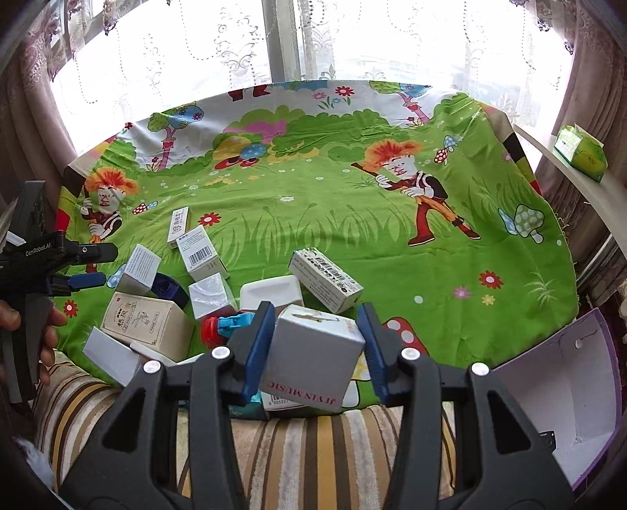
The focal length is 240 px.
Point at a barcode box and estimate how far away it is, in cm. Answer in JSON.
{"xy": [325, 280], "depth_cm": 21.6}
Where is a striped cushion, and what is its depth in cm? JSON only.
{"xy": [313, 451], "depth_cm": 11.1}
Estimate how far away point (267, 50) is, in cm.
45.4
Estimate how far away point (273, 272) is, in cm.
27.1
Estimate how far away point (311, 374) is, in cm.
9.4
